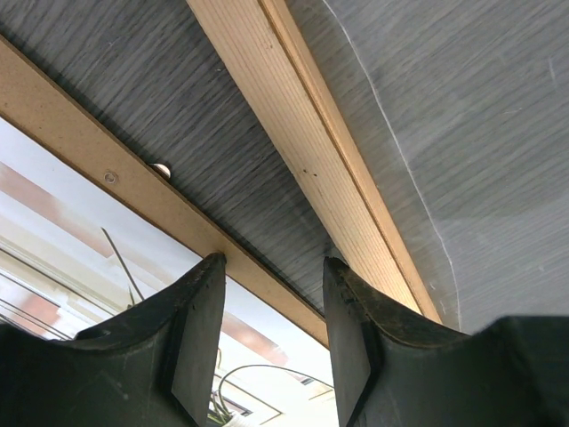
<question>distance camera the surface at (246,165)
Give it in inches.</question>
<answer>5.2 inches.</answer>
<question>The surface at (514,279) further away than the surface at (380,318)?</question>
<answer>Yes.</answer>
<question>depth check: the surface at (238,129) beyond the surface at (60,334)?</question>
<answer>No.</answer>
